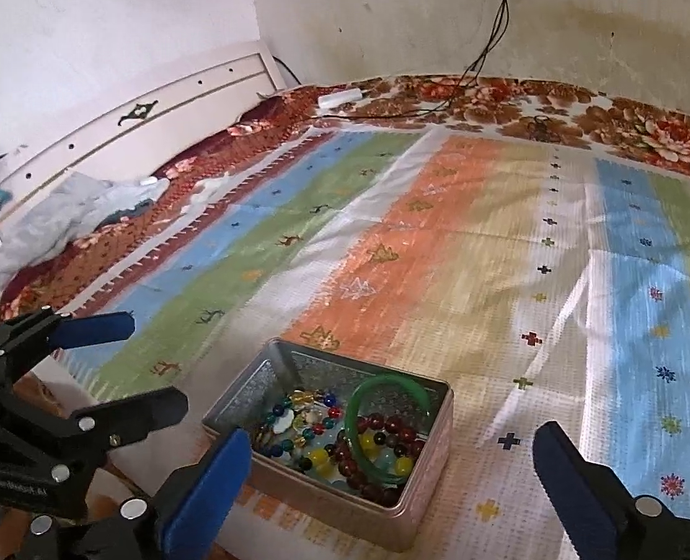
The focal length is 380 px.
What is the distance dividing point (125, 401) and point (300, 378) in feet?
0.57

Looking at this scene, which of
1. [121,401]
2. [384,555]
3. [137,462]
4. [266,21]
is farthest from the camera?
[266,21]

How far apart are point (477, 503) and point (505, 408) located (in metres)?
0.08

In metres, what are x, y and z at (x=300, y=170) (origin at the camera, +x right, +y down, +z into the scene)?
(-0.093, -0.221, 0.747)

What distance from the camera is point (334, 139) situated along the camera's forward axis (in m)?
0.89

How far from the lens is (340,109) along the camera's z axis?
42.76 inches

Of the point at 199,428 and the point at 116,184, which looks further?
the point at 116,184

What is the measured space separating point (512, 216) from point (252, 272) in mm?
354

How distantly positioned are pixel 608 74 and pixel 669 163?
358 mm

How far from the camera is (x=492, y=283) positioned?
388mm

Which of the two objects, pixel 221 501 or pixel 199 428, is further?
pixel 199 428

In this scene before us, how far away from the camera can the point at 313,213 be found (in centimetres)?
58.0

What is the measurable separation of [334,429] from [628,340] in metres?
0.29

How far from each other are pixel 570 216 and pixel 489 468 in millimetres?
399

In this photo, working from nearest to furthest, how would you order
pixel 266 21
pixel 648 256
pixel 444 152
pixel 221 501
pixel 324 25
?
pixel 221 501, pixel 648 256, pixel 444 152, pixel 324 25, pixel 266 21

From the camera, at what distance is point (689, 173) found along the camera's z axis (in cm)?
57.1

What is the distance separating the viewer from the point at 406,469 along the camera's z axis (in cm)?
23.0

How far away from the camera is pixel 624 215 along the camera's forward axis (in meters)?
0.46

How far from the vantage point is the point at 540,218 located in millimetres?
470

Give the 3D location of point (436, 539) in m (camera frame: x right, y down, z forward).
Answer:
(0.052, 0.157, 0.189)

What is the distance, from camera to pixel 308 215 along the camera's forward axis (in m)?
0.58

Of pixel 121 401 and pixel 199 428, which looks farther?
pixel 199 428

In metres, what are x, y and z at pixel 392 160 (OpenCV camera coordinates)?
(0.087, -0.235, 0.716)
